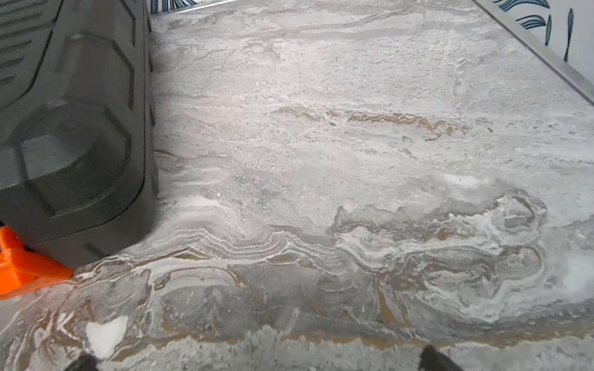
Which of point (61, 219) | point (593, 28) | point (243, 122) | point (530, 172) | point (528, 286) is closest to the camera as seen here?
point (61, 219)

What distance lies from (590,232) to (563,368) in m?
0.069

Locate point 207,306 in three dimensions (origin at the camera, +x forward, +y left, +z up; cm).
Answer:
(15.7, 4.5, -5.5)

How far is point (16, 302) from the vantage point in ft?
0.524

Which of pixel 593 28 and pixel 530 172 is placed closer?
pixel 530 172

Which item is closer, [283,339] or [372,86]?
[283,339]

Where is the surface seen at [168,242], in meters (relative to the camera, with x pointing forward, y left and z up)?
(0.179, 0.073, -0.030)

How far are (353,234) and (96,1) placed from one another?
23.2cm

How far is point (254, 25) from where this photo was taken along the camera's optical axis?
1.050 feet

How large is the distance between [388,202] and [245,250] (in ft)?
0.273

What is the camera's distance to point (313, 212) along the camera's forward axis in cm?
18.8

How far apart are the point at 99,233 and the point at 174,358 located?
0.064 m

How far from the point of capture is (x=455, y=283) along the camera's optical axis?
6.38 inches

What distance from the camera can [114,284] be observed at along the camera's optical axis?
16.5 cm

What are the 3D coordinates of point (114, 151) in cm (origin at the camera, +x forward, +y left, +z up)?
(13.7, 8.1, 1.4)

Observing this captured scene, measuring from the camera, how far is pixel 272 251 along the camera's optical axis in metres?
0.174

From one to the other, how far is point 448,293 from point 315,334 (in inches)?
2.52

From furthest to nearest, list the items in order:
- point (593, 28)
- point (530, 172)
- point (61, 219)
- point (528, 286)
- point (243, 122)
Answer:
point (593, 28) > point (243, 122) > point (530, 172) > point (528, 286) > point (61, 219)

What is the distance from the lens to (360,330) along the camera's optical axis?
150 millimetres

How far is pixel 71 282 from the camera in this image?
6.53 inches

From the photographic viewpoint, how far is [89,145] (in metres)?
0.125

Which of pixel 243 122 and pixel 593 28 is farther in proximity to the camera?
pixel 593 28

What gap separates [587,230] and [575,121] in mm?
83
